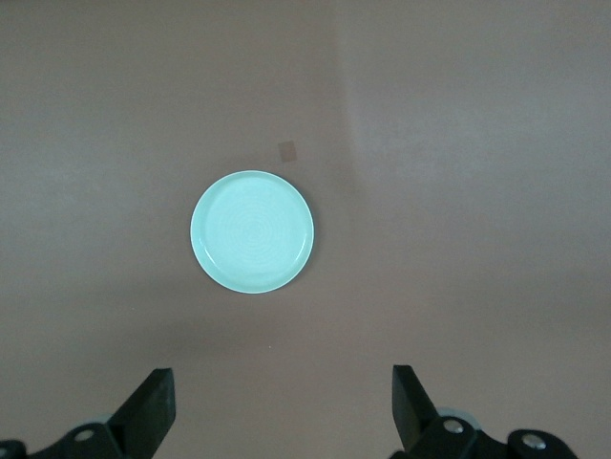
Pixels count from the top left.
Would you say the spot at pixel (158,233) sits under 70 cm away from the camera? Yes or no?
Yes.
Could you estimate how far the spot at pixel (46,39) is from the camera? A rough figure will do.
54 cm.
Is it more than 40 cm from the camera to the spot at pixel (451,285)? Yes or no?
Yes.
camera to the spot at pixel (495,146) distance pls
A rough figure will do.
56 cm.
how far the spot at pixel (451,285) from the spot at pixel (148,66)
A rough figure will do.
57 cm.
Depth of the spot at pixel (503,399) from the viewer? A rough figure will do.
60 cm.
